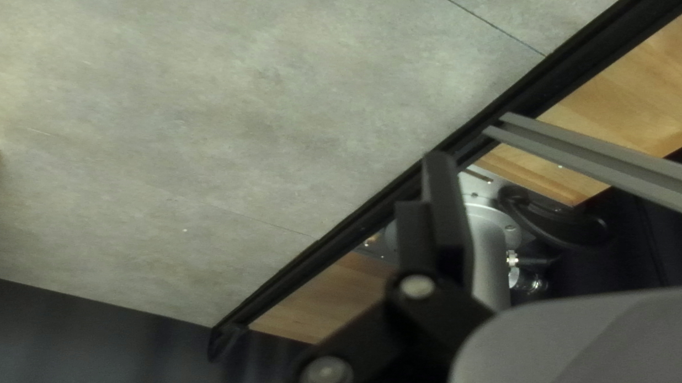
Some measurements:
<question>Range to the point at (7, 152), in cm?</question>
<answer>50.9</answer>
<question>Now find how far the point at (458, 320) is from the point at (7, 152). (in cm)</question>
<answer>50.4</answer>
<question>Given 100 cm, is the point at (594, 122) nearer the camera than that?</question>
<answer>yes</answer>
